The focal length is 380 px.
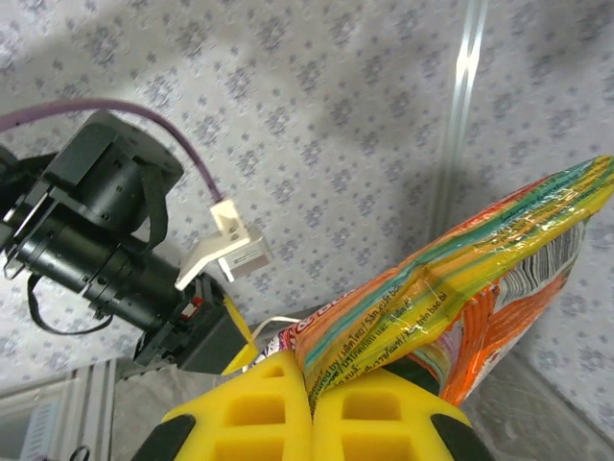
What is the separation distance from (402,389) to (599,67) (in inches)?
23.71

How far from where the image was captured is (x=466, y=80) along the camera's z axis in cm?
68.5

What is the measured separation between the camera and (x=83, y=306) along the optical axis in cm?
66.2

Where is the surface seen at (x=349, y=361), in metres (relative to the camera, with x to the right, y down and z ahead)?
(0.008, 0.025, 0.071)

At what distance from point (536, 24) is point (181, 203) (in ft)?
2.027

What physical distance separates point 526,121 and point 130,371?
2.750ft

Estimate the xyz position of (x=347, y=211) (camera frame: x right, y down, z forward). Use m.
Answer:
(0.080, -0.039, 0.762)

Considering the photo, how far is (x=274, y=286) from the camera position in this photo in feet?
2.598

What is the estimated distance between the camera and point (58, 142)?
527mm

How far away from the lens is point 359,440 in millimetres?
58

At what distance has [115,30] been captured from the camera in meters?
0.489

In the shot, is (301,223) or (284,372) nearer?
(284,372)

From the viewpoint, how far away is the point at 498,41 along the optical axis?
0.620 metres

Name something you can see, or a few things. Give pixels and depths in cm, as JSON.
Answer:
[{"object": "orange-yellow striped packet", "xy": [479, 278], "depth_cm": 7.6}]

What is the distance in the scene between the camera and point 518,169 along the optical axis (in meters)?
0.636

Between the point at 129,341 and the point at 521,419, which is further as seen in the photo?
the point at 129,341

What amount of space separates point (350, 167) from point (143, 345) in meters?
0.522

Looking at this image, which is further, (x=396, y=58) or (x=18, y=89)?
(x=396, y=58)
